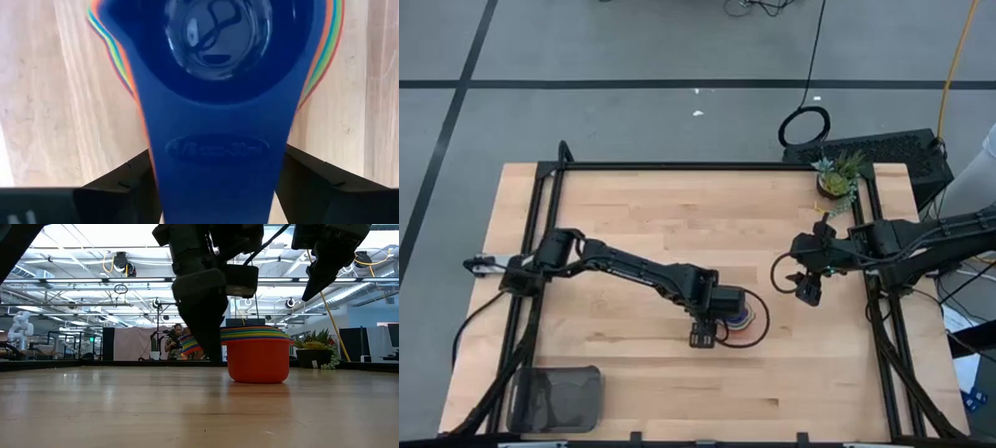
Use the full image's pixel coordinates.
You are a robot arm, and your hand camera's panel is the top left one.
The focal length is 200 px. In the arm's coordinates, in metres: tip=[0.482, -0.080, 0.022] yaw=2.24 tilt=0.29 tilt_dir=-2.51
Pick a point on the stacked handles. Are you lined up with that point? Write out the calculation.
Stacked handles: at (218, 155)
Going straight down, the gripper lands at: (220, 149)
Error right in the picture ≈ -0.005 m
Error up in the picture ≈ 0.009 m, ignoring height (the point only appears below the landing spot because of the viewpoint)
Picture right, in the arm's axes = (cos(yaw), sin(yaw)) = (cos(2.24), sin(2.24)) = (-0.620, 0.784)
Picture up, in the arm's axes = (-sin(yaw), cos(yaw)) = (-0.784, -0.620)
Move = error right × picture right + error up × picture up = -0.005 × (-0.620, 0.784) + 0.009 × (-0.784, -0.620) = (-0.004, -0.009) m
Target = tip + move = (0.482, -0.080) + (-0.004, -0.009) = (0.478, -0.089) m
Distance to move = √((-0.004)² + (-0.009)²) = 0.010 m
Lined up (within 0.02 m)? 0.010 < 0.02, so yes
